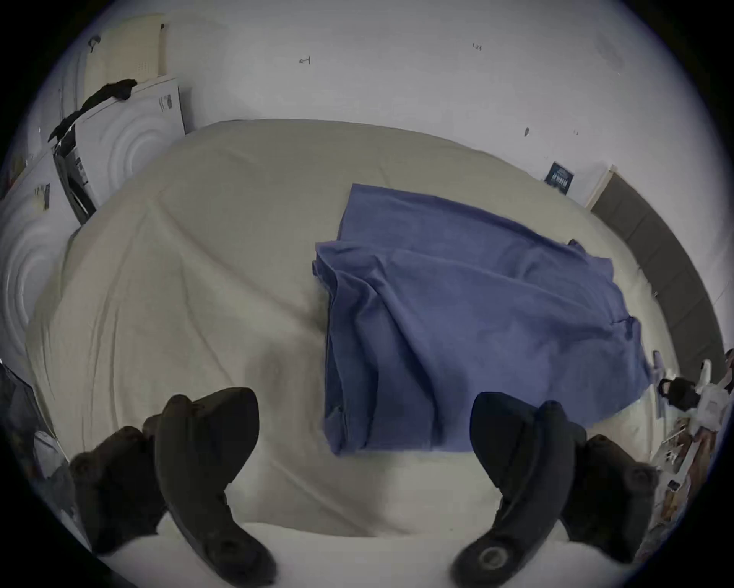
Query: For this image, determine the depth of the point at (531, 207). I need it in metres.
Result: It's roughly 0.354 m from the lens.
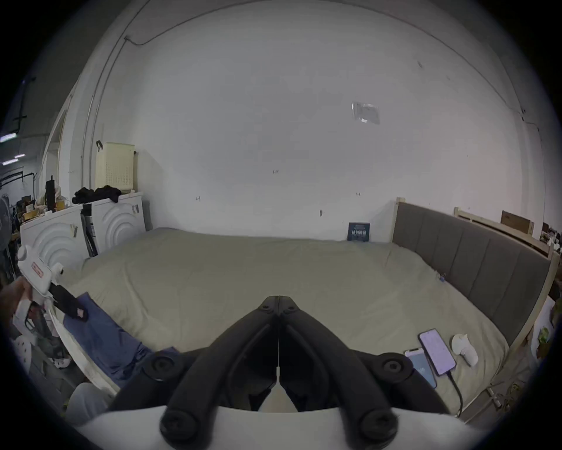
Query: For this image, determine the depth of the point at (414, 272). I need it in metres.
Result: It's roughly 0.602 m from the lens.
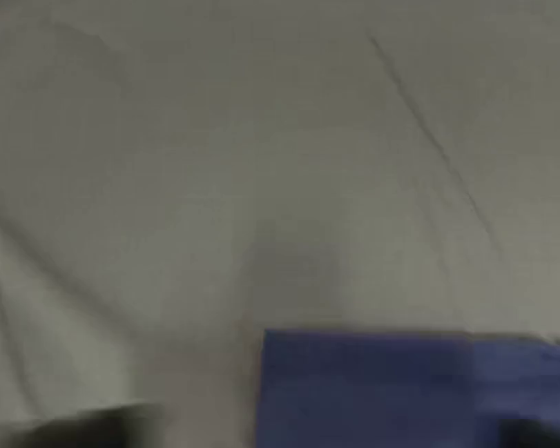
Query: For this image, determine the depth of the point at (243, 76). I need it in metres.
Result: It's roughly 0.288 m from the lens.
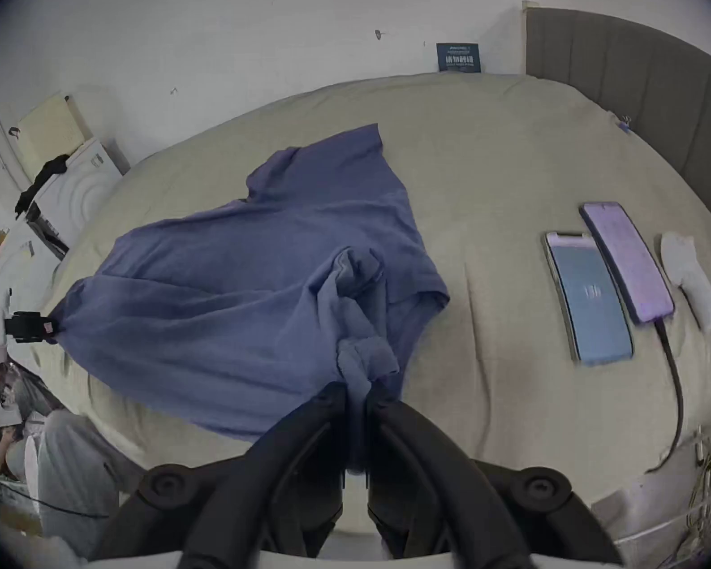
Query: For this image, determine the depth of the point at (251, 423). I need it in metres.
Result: It's roughly 0.167 m from the lens.
